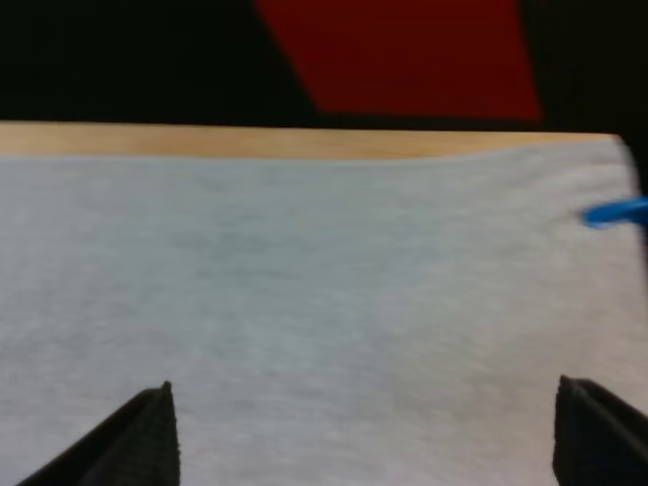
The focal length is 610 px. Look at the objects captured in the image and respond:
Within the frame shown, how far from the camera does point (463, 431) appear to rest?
14.66 inches

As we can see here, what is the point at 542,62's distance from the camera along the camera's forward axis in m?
0.739

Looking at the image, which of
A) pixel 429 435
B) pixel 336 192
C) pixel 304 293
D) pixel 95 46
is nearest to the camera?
pixel 429 435

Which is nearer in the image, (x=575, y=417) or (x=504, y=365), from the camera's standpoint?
(x=575, y=417)

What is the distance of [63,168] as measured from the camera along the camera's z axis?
47.7 cm

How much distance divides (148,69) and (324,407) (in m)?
0.454

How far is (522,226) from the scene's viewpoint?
440mm

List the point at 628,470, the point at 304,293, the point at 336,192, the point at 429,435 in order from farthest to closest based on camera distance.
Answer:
the point at 336,192 > the point at 304,293 > the point at 429,435 > the point at 628,470

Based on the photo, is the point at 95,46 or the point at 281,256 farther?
the point at 95,46

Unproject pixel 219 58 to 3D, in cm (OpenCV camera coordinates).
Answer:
(-12.3, -21.3, 67.9)

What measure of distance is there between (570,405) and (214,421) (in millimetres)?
310

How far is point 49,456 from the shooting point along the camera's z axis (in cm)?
37.3

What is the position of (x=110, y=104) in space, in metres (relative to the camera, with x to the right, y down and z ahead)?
(-0.225, -0.151, 0.633)

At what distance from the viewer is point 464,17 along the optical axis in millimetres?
752

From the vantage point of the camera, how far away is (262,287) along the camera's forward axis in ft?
1.389

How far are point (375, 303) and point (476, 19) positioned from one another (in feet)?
1.589

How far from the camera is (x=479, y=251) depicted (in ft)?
1.416

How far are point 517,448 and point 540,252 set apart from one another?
5.36 inches

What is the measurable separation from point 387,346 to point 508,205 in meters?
0.142

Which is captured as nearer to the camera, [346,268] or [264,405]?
[264,405]

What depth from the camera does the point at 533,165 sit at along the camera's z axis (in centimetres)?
46.6

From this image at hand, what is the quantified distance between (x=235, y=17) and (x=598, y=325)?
21.23 inches

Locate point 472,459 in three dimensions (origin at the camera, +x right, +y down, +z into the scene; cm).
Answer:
(8.3, 12.1, 36.5)
